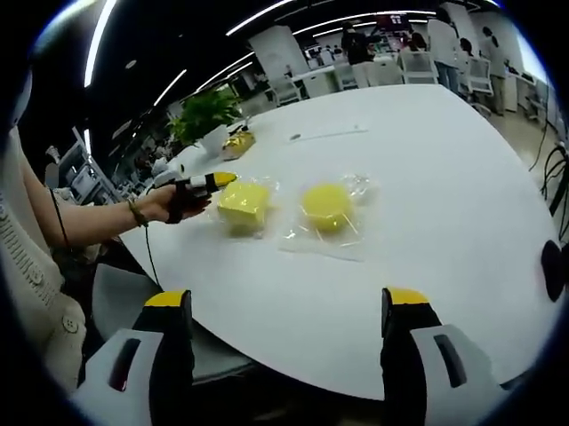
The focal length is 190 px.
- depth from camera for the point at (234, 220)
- Its depth is about 14.6 in.
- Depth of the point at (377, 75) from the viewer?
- 79.2 in, roughly.
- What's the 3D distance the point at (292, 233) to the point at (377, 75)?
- Straight line: 116.7 in.
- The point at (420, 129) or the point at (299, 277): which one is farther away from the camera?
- I think the point at (420, 129).
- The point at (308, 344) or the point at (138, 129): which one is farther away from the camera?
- The point at (138, 129) is deeper.
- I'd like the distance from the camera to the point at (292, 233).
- The camera is 12.7 in from the point at (292, 233).
